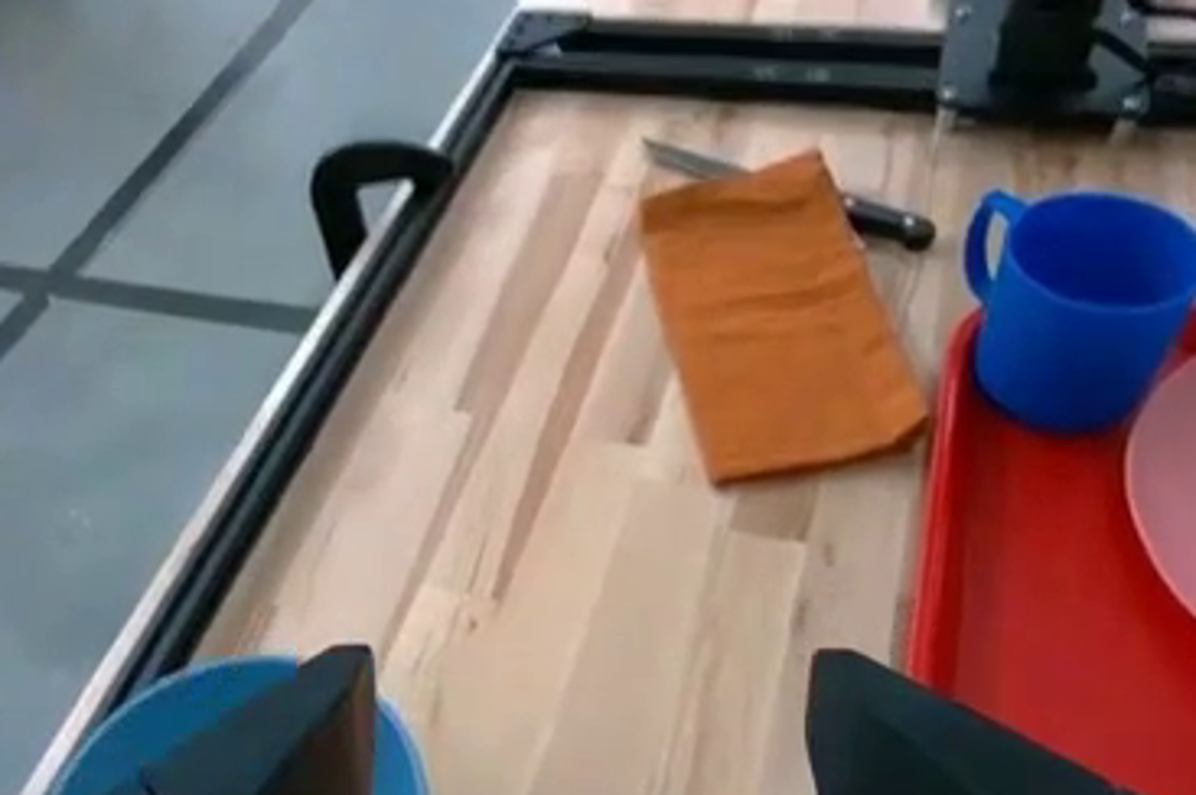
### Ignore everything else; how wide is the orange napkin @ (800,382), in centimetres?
11.8 centimetres

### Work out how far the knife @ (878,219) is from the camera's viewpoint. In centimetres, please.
64.4 centimetres

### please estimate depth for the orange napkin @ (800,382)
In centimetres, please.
57.2 centimetres

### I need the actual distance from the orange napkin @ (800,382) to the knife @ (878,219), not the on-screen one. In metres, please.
0.147 metres

